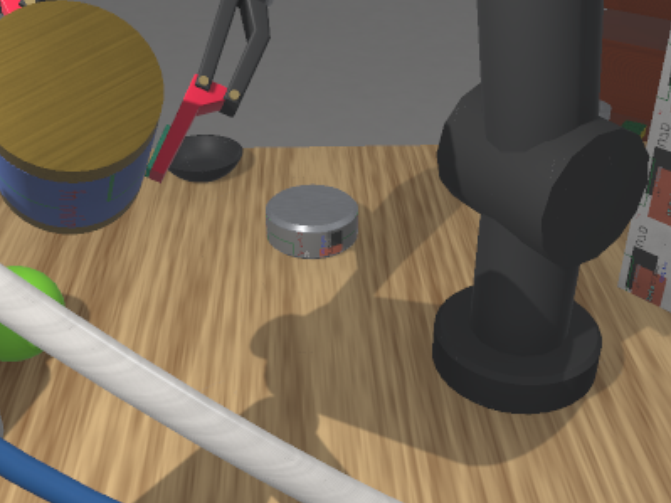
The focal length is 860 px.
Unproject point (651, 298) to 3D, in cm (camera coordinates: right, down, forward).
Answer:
(27.1, 4.1, 72.3)

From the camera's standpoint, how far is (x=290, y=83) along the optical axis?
9.094 feet

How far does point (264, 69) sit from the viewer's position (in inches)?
112.93

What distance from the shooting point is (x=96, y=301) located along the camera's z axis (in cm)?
73.1

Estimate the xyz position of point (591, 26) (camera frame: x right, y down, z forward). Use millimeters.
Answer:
(146, -129, 482)

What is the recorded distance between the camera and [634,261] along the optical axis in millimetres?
722

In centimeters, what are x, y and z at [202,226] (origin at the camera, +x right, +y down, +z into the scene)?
(-12.5, -2.4, 83.3)

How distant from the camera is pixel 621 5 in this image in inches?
95.68

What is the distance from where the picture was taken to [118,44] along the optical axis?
329 millimetres

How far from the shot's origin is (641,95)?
2517 millimetres

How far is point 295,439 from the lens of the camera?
1.955ft

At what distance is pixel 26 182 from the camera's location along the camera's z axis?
0.338 metres

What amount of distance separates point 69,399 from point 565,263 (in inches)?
14.15
